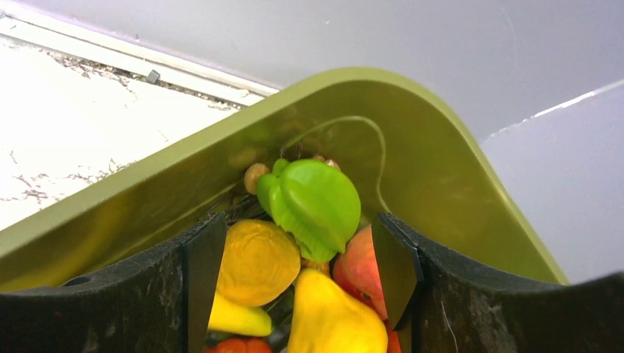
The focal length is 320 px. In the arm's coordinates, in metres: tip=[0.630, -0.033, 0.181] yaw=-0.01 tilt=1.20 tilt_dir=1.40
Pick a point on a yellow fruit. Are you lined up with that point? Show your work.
Yellow fruit: at (260, 262)
Where the gripper would land if lowered straight down: (264, 234)
Gap right in the image ≈ -0.003 m
Gap up in the image ≈ -0.018 m
Image right, in the arm's axes = (cos(yaw), sin(yaw)) = (cos(-0.01), sin(-0.01)) = (1.000, -0.010)
Image up, in the arm's axes = (-sin(yaw), cos(yaw)) = (0.010, 1.000)
Move = gap right * image right + gap up * image up = -0.003 * (1.000, -0.010) + (-0.018) * (0.010, 1.000) = (-0.003, -0.018) m
Target = tip + move = (0.630, -0.033) + (-0.003, -0.018) = (0.627, -0.051) m
Length of the move = sqrt((-0.003)^2 + (-0.018)^2) = 0.018 m
Lined up (within 0.02 m)? 0.018 < 0.02, so yes
